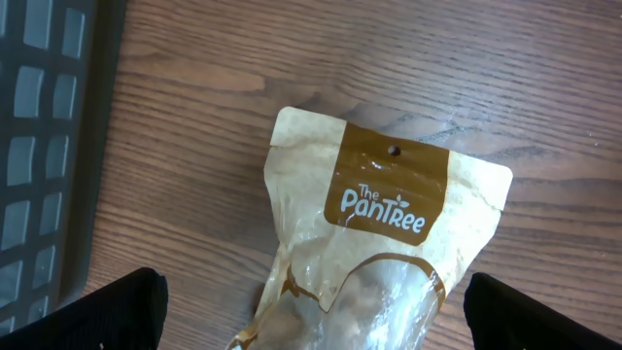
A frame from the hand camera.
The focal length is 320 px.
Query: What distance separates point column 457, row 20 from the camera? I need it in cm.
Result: 19.7 centimeters.
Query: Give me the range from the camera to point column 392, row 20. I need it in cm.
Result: 20.3 centimeters.
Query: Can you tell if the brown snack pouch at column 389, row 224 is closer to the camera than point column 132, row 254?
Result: Yep.
